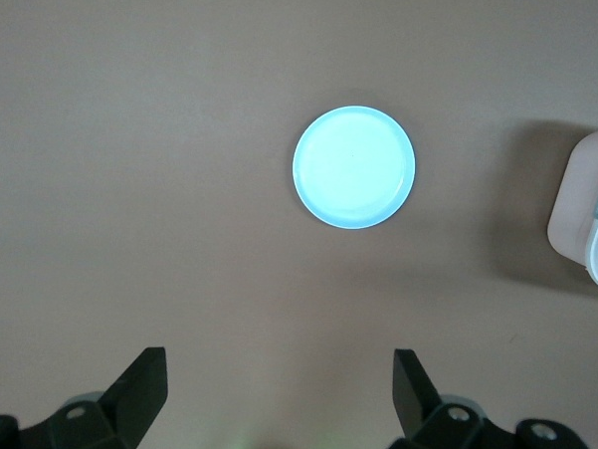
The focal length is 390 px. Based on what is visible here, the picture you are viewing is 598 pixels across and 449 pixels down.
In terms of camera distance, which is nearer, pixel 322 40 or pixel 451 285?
pixel 322 40

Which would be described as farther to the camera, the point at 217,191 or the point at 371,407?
the point at 371,407

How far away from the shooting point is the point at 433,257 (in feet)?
2.05

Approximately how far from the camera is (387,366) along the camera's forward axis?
25.95 inches

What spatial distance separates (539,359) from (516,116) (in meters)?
0.41

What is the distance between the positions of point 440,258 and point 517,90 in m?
0.28

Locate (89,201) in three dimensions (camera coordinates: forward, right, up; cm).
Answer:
(63.5, -34.5, 3.8)

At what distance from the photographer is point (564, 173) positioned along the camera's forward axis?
1.939 ft

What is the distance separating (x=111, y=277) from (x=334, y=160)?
1.383ft

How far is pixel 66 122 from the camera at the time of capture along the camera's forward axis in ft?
2.02

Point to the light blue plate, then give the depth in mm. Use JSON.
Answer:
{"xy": [354, 168], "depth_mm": 600}

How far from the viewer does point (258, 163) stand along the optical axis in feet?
2.01

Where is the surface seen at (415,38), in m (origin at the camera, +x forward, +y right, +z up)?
(0.570, 0.174, 0.277)

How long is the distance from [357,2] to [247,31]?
0.556ft

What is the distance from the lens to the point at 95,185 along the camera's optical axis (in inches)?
24.79

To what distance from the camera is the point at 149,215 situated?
63.4cm

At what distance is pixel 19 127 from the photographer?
62.0 cm

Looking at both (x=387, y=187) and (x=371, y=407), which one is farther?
(x=371, y=407)
